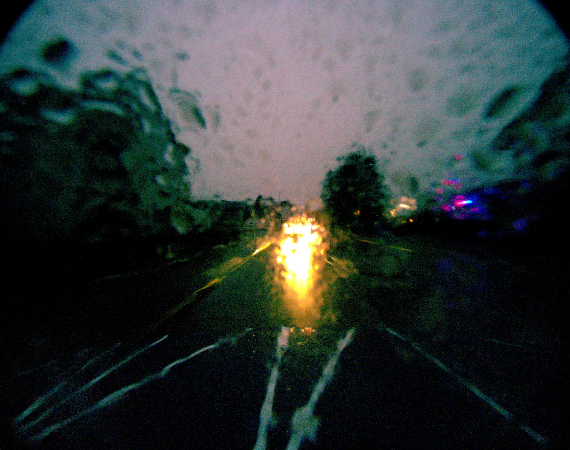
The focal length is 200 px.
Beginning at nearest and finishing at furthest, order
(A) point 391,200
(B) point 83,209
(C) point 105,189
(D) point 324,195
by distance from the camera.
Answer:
(B) point 83,209
(C) point 105,189
(A) point 391,200
(D) point 324,195

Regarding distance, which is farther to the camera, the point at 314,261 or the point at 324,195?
the point at 324,195

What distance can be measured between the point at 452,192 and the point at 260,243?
20.0 meters

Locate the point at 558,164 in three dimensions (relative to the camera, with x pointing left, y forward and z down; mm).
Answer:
(-16323, 11985, -3761)

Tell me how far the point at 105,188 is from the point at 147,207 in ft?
10.4

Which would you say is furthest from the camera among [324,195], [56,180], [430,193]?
[324,195]

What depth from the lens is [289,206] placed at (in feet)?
239

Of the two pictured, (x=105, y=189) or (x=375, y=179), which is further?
(x=375, y=179)

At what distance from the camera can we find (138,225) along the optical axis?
12.4 m

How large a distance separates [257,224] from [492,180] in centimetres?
4510

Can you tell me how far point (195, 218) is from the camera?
86.0 feet

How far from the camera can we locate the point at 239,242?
17102 mm

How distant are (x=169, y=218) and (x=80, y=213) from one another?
7277mm

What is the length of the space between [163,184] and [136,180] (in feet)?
12.1

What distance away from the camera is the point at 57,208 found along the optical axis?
8015 mm

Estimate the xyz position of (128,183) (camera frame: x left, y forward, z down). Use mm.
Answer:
(9193, 11658, -2531)

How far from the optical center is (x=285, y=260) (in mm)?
9353

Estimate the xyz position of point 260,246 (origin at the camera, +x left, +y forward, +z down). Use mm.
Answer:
(1933, 14859, 1418)

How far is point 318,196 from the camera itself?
164ft

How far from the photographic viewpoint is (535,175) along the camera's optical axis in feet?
43.2

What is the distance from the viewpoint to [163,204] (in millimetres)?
14987

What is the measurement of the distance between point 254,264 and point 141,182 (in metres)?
9.80

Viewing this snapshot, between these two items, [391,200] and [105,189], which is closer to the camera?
[105,189]
